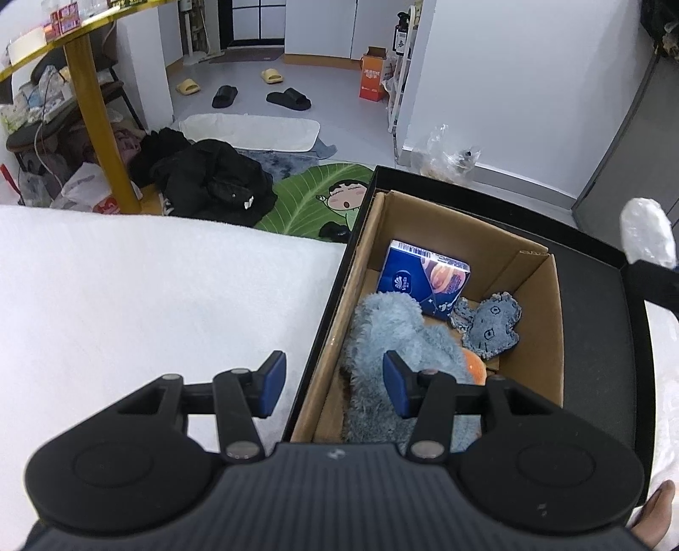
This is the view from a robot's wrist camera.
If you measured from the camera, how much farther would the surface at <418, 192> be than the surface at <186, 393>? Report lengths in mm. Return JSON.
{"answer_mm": 274}

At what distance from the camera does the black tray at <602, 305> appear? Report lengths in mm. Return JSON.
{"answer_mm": 297}

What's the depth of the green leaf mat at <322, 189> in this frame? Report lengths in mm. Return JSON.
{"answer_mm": 1050}

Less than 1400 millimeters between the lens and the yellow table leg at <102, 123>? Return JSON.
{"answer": true}

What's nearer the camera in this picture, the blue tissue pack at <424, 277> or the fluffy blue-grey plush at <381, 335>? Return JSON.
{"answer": "fluffy blue-grey plush"}

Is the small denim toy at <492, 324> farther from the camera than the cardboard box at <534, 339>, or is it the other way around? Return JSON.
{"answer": "small denim toy"}

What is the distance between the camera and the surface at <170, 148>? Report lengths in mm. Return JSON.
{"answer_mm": 1043}

